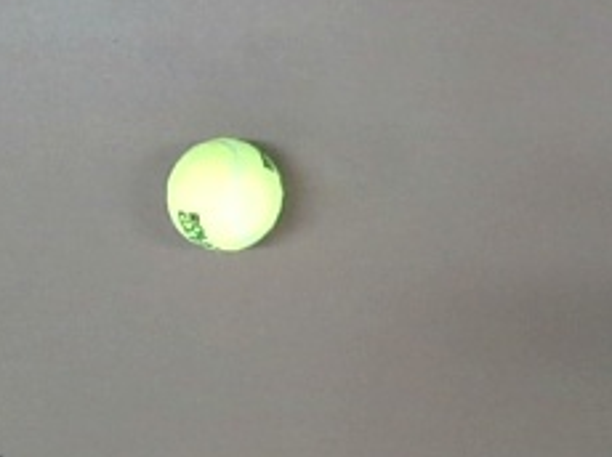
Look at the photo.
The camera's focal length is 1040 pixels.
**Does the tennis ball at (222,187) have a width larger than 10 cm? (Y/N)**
N

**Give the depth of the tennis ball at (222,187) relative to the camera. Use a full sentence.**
Looking through the camera, the tennis ball at (222,187) is about 59.2 cm away.

